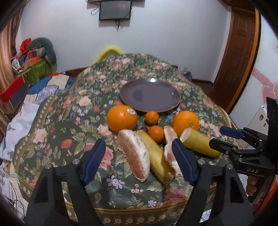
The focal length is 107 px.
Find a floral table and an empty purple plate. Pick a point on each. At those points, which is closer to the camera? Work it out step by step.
Floral table: pixel (52, 122), depth ≈ 24.8 cm
Empty purple plate: pixel (150, 95), depth ≈ 34.9 cm
Compare the depths: 24.8 < 34.9
Closer to the camera: floral table
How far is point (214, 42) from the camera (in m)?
1.331
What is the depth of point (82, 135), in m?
0.193
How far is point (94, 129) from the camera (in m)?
0.220
